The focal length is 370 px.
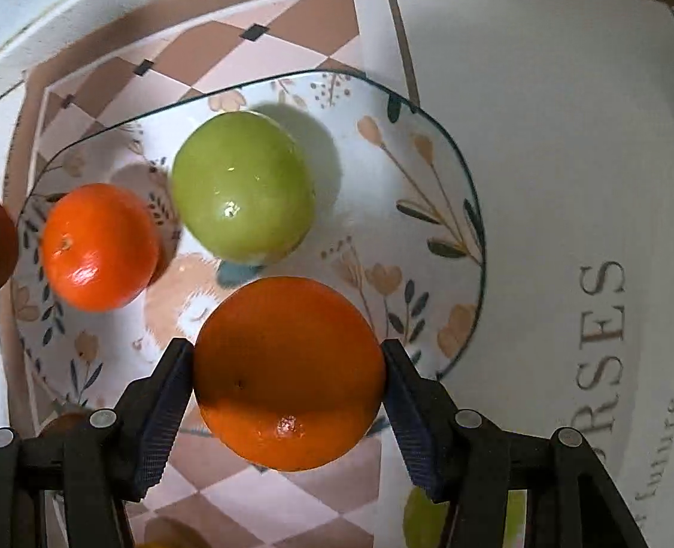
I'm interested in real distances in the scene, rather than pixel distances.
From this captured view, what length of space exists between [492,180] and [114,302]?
18.3 cm

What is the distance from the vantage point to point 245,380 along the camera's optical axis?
8.9 cm

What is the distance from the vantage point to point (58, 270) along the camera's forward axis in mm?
134

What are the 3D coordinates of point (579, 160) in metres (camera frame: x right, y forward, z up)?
(0.122, 0.148, 0.052)

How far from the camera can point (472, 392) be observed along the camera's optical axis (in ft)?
0.512

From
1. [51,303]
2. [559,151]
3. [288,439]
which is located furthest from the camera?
[51,303]

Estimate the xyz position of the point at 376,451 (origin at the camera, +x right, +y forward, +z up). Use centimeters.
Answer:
(2.1, 16.3, -8.5)

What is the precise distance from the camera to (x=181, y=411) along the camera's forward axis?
0.091 meters

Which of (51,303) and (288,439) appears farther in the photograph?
(51,303)

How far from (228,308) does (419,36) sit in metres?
0.166

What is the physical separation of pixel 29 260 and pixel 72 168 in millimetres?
72

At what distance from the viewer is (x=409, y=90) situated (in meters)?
0.164

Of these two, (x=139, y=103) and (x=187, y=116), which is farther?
(x=139, y=103)

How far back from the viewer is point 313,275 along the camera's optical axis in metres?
0.163

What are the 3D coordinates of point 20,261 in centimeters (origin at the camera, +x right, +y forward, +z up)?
(-21.1, 18.2, 0.5)

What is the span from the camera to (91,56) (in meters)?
0.207

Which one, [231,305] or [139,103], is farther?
[139,103]

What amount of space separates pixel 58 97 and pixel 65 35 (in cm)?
5.7

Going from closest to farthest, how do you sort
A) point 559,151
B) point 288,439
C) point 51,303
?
point 288,439, point 559,151, point 51,303

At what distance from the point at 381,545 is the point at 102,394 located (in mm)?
175

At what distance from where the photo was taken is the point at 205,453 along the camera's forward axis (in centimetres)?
17.9

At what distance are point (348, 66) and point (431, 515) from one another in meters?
0.208

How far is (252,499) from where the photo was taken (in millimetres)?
174
